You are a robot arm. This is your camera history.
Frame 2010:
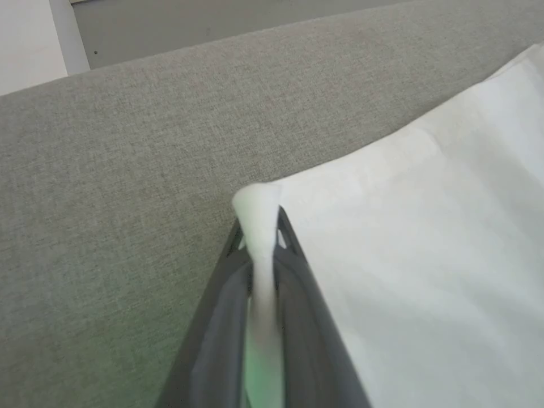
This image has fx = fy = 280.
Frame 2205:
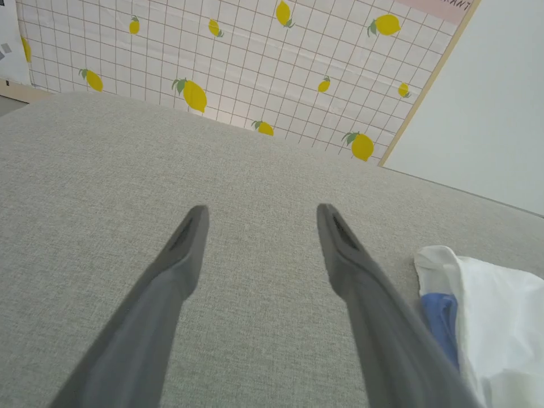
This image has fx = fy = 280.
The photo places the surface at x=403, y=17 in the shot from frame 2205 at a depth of 28.9in.
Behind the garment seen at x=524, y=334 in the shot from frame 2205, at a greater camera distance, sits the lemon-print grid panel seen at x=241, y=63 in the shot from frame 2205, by 23.7in.
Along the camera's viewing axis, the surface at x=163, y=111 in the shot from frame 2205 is 16.0in out.
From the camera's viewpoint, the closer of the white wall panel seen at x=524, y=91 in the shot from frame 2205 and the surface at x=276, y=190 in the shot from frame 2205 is the surface at x=276, y=190 in the shot from frame 2205.
